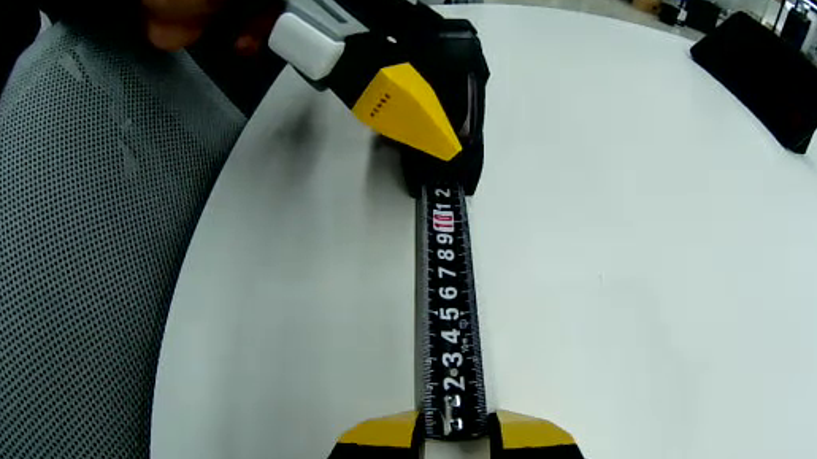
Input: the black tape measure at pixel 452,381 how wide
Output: 2.5 cm
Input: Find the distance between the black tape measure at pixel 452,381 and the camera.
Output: 12.0 cm
